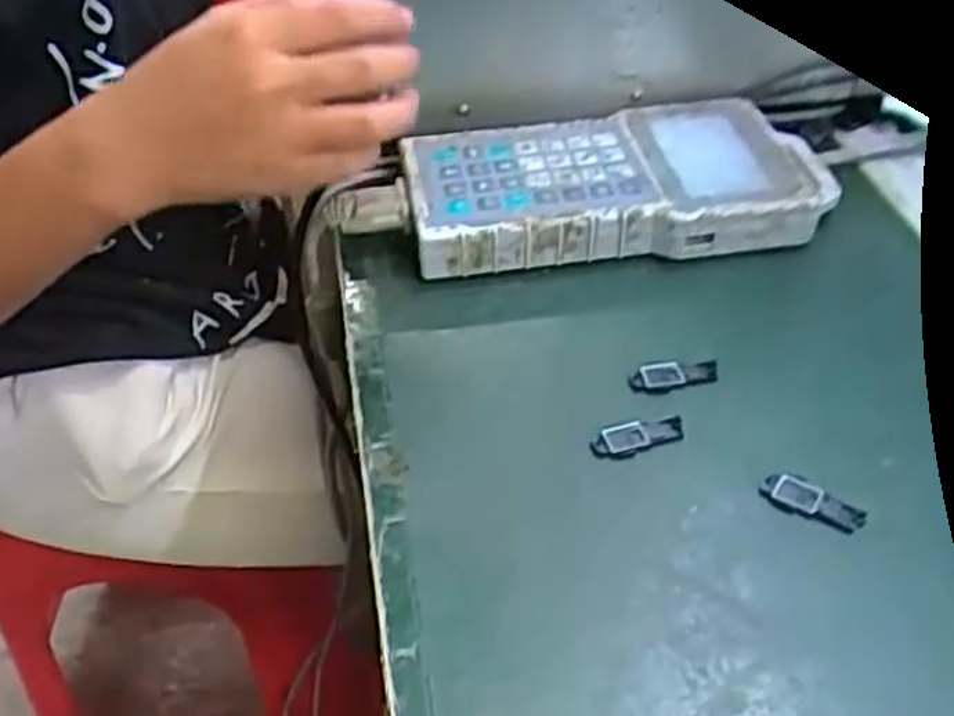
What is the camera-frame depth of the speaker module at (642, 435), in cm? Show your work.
Opposite edges: (590, 448), (682, 426)
Real span parallel to the image plane ≈ 4.1 cm
Span in pixels = √((682 - 590)² + (448 - 426)²) = 95 px
Focal length ≈ 990 px
Depth = focal length × real span / span in pixels = 990 × 4.1 / 95 = 42.7 cm
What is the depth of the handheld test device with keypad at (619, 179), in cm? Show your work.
Opposite edges: (409, 211), (826, 165)
Real span parallel to the image plane ≈ 22.3 cm
Span in pixels = √((826 - 409)² + (211 - 165)²) = 420 px
Depth = focal length × real span / span in pixels = 990 × 22.3 / 420 = 52.6 cm
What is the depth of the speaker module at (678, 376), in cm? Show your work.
Opposite edges: (627, 380), (717, 373)
Real span parallel to the image plane ≈ 4.1 cm
Span in pixels = √((717 - 627)² + (380 - 373)²) = 90 px
Depth = focal length × real span / span in pixels = 990 × 4.1 / 90 = 45.1 cm
